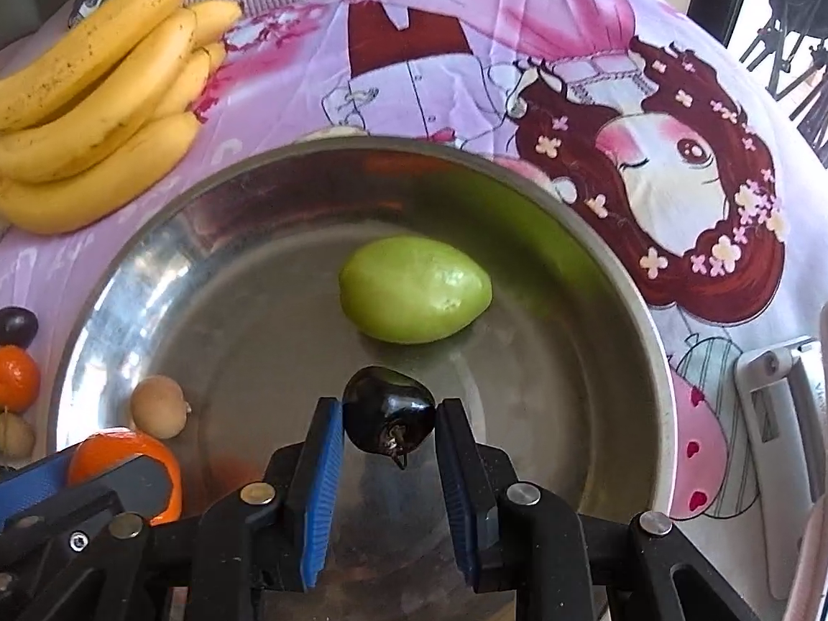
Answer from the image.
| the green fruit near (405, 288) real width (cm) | 3.8 |
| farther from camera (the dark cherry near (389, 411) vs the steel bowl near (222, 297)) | steel bowl |
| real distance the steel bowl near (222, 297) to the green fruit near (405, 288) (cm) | 9.4 |
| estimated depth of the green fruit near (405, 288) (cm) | 14.7 |
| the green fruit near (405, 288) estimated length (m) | 0.054 |
